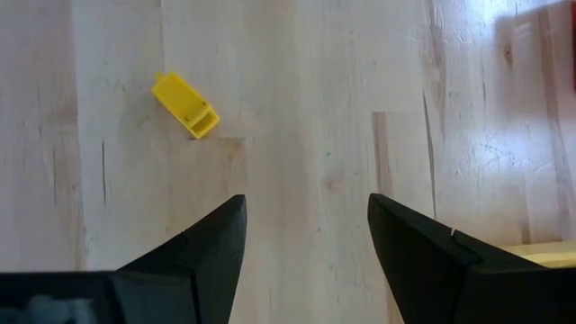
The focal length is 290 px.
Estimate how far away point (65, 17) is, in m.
0.158
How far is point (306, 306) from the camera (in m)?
0.183
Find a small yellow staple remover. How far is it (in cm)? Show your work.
Pixel: (184, 106)
Opposite edges: (171, 113), (196, 90)
Size in the image = √((196 - 171)² + (113 - 90)²) = 34 px
Actual size ≈ 1.8 cm
Distance = focal length · actual size / size in the image = 290 · 1.8 / 34 = 15.4 cm
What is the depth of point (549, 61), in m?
0.242
